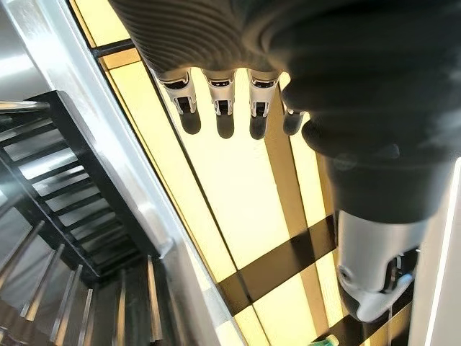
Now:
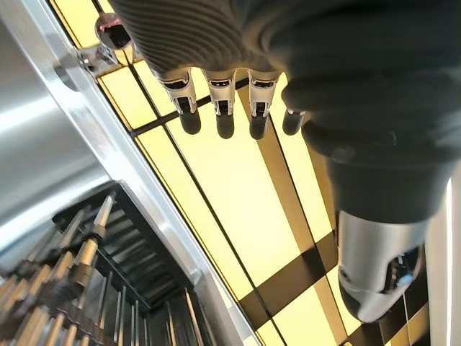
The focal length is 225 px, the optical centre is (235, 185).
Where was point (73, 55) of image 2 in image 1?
out of view
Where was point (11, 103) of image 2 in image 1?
out of view
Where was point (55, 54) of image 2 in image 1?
out of view
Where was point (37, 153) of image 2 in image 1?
out of view
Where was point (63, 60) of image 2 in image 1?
out of view
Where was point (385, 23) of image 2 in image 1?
on the gripper
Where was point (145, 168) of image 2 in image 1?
[106, 91]
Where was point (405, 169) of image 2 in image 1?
on the gripper
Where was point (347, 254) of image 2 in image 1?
on the gripper
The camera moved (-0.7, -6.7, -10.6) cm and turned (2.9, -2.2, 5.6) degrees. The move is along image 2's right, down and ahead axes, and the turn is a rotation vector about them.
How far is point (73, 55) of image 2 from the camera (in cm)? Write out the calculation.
In image 1: out of view, so can't triangulate
Depth by eye ≈ 39.7 cm
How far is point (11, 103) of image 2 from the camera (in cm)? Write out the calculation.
In image 1: out of view, so can't triangulate
Depth by eye ≈ 32.8 cm
